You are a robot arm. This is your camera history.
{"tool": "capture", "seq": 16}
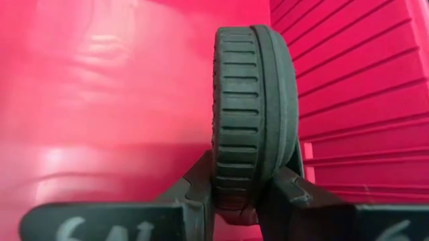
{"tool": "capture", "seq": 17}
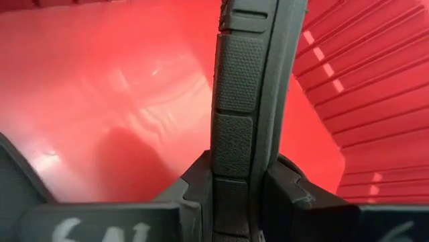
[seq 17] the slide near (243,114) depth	76 mm
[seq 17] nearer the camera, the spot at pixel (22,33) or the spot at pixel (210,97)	The spot at pixel (22,33)
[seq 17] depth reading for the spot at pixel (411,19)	275 mm
